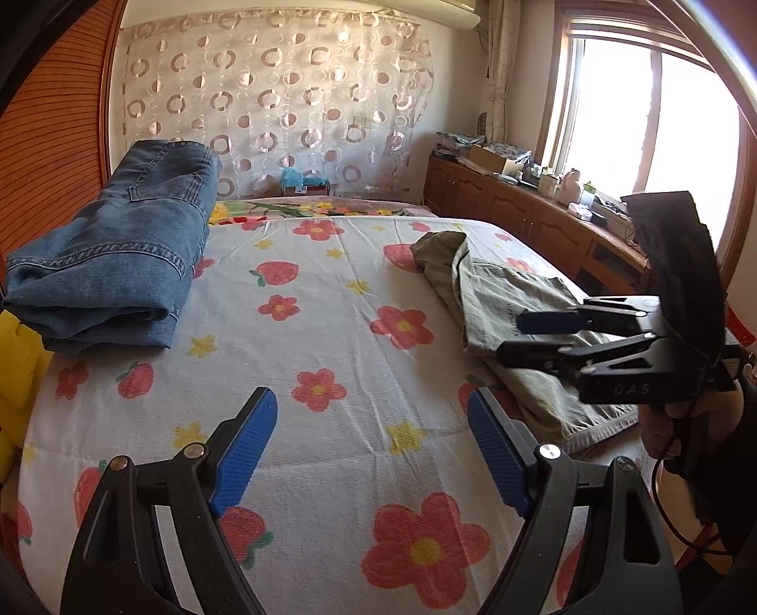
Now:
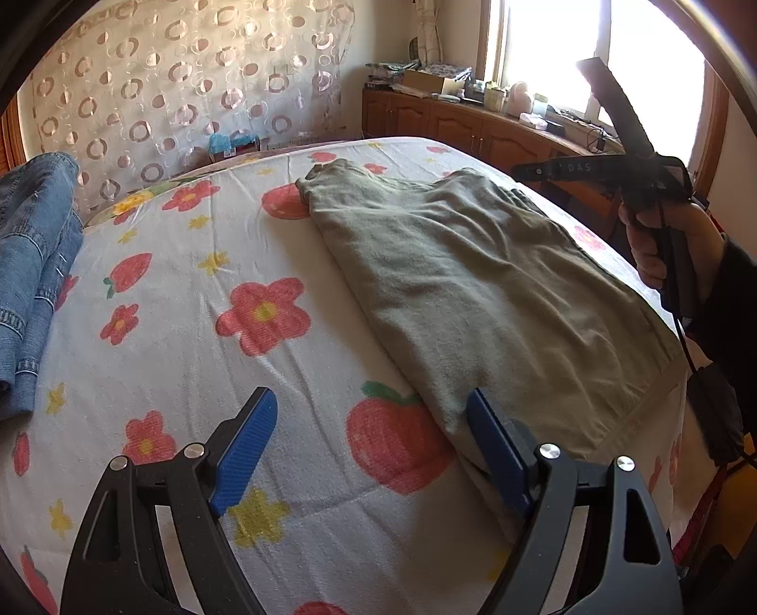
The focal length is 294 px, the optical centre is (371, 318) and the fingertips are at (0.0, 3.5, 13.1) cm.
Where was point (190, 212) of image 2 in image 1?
[323, 243]
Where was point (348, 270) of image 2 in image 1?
[455, 313]
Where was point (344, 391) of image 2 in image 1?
[455, 377]
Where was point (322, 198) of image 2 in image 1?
[435, 263]
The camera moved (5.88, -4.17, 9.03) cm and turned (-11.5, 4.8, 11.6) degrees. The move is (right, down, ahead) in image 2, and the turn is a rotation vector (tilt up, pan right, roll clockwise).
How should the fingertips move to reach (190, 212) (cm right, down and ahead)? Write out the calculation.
Same point in image 1: (323, 243)
Lens distortion: too large to triangulate
Depth by eye: about 22.1 cm
Right of the camera: about -16.7 cm
Down from the camera: about -9.8 cm
From the fingertips = (right, down, depth) - fingertips = (-16.7, -9.8, 22.1) - (0.0, 3.5, 13.1) = (-16.7, -13.3, 9.0) cm
Would the fingertips close on that exact spot? no
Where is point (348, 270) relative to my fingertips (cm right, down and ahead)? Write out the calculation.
Same point in image 1: (455, 313)
Lens distortion: small
Corrected for the turn = (455, 313) rotated by (11.5, -4.8, -11.6) degrees = (422, 239)
Parallax in x = 422 - 348 = 74 px
Pixels from centre = 422 - 371 = 51 px
Depth = (focal length * move right - pixels from centre * move ahead) / parallax = (294 * 5.88 - 51 * 9.03) / 74 = (1728.72 - 460.53) / 74 = 1268.19 / 74 = 17.1 cm
Right of the camera = (x - centre x) * depth / focal length = (348 - 371) * 17.1 / 294 = -1.3 cm
Down from the camera = (y - centre y) * depth / focal length = (270 - 318) * 17.1 / 294 = -2.8 cm
From the fingertips = (right, down, depth) - fingertips = (-1.3, -2.8, 17.1) - (0.0, 3.5, 13.1) = (-1.3, -6.3, 4.0) cm
Would the fingertips close on that exact spot? no
